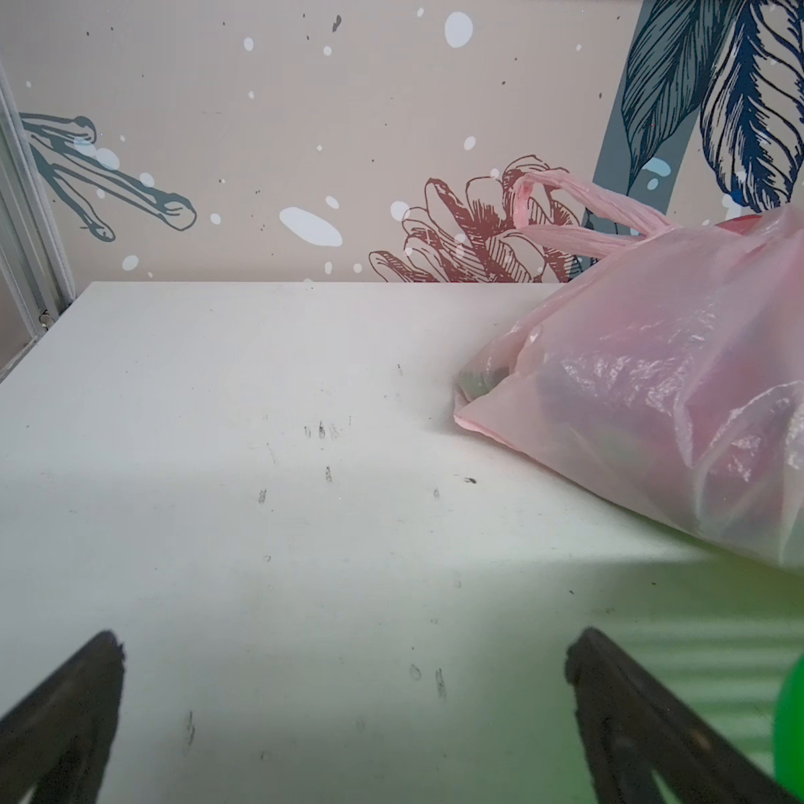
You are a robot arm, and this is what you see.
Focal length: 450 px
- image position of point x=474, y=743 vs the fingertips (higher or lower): Lower.
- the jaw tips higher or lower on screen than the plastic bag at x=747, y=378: Lower.
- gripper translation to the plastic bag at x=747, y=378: Right by 17.6 centimeters; up by 0.6 centimeters; forward by 11.3 centimeters.
